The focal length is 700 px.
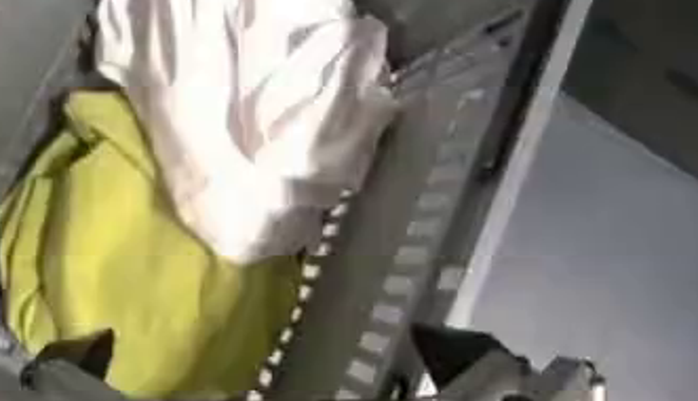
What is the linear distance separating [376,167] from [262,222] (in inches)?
3.68

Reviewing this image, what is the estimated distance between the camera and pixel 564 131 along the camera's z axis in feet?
2.054

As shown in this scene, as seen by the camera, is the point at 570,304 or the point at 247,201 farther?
the point at 570,304

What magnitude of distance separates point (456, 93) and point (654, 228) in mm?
287

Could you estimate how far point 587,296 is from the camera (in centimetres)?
61.0

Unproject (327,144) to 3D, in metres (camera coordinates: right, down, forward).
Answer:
(-0.016, -0.038, 0.481)

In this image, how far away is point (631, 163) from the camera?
63.8 cm

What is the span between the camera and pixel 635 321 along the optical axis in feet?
2.030

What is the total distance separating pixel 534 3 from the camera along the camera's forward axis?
0.403m

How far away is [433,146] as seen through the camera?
0.431 meters

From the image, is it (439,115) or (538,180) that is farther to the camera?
(538,180)

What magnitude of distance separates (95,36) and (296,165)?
0.627 feet

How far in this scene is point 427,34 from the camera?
0.523m

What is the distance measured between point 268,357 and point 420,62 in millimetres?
241

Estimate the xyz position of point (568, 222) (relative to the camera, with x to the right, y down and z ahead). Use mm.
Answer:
(179, 18, 616)

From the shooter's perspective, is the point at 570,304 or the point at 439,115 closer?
the point at 439,115

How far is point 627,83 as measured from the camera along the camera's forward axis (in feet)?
1.879

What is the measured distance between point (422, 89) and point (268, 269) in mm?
165

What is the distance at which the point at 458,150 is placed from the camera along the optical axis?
0.399m

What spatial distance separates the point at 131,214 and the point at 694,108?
423 millimetres

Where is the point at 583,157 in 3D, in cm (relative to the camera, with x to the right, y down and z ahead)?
(19.5, -3.7, 62.7)
